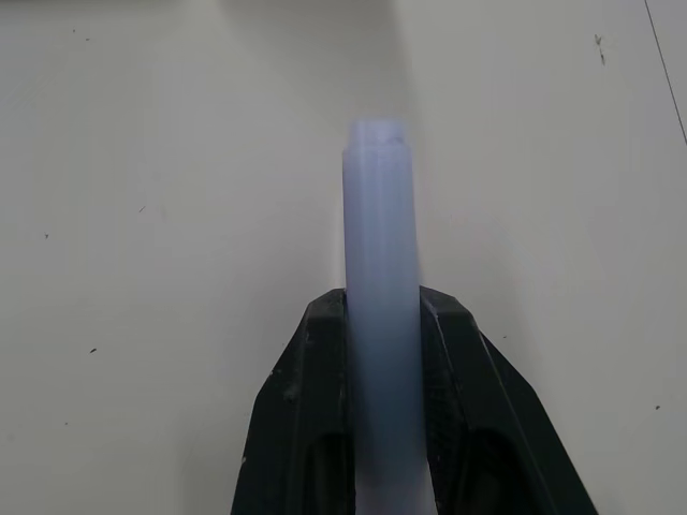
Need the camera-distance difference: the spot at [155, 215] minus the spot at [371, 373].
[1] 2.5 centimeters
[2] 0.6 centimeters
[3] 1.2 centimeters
1
